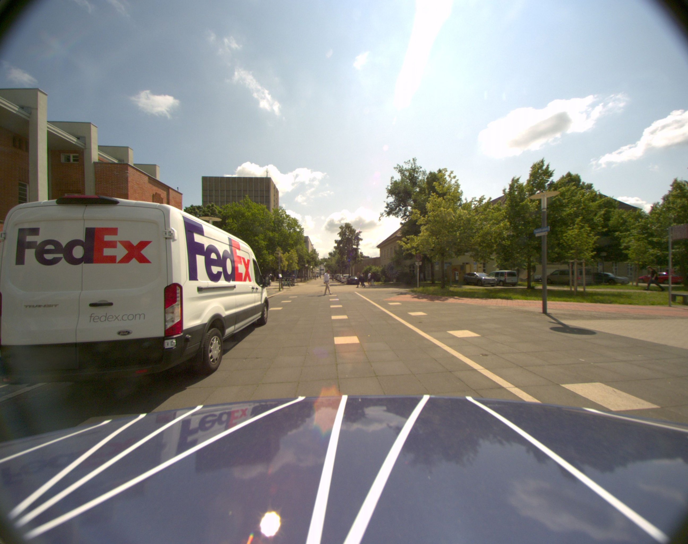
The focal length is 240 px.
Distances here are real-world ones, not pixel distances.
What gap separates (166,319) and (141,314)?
244 mm

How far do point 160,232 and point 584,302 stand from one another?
15624 millimetres

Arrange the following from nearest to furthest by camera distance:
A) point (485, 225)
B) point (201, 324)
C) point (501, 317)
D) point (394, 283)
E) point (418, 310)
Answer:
1. point (201, 324)
2. point (501, 317)
3. point (418, 310)
4. point (485, 225)
5. point (394, 283)

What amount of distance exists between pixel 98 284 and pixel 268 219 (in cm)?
5317

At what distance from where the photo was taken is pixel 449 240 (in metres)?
15.7

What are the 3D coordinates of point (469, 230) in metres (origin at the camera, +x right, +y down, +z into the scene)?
(8.35, -2.94, 16.29)

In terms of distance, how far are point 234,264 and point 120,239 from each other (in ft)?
7.57

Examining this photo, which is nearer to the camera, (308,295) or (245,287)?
(245,287)

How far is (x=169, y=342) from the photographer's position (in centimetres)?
290

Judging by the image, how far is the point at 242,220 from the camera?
50.1m

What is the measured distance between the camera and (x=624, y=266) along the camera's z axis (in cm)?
4481

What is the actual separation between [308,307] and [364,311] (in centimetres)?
341

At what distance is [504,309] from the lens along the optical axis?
957 cm

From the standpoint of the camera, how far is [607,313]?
338 inches

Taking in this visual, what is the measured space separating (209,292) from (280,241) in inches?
2164

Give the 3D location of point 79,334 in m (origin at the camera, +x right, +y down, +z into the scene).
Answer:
(-2.92, 0.65, 2.66)

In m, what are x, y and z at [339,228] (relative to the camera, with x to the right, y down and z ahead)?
(-0.89, -7.04, 36.84)

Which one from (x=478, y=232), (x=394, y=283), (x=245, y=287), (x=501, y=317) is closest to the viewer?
(x=245, y=287)

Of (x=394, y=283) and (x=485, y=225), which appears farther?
(x=394, y=283)

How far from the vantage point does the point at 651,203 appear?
21439 mm

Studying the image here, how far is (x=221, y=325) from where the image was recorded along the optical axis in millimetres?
4286

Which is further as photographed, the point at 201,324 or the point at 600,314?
the point at 600,314

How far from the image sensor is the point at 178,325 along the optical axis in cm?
305
